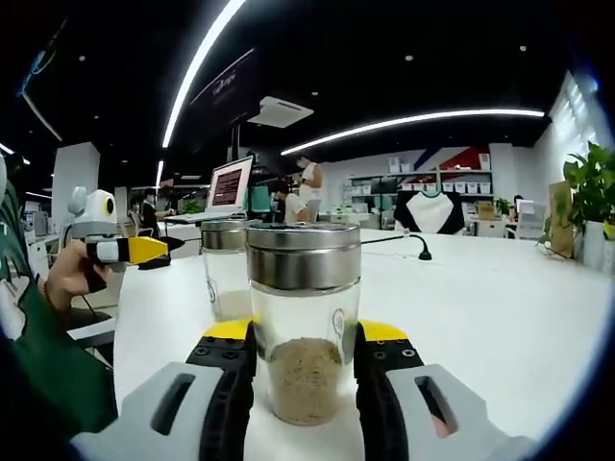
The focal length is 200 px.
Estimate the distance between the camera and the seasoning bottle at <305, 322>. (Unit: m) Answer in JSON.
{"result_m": 0.079}
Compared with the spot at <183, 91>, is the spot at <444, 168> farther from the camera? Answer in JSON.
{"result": true}
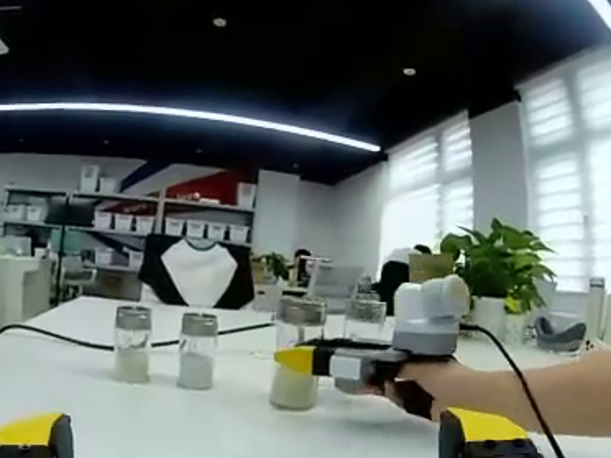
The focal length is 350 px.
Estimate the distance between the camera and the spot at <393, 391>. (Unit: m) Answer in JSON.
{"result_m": 0.293}
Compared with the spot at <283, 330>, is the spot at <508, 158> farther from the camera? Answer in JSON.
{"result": true}
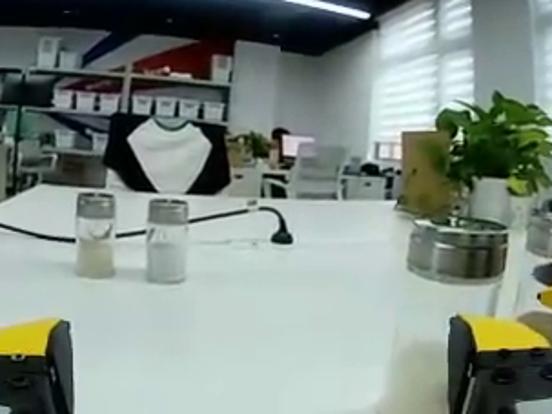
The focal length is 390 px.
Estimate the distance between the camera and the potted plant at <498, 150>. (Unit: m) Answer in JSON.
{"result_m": 0.858}
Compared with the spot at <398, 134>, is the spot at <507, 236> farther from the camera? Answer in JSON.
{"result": false}
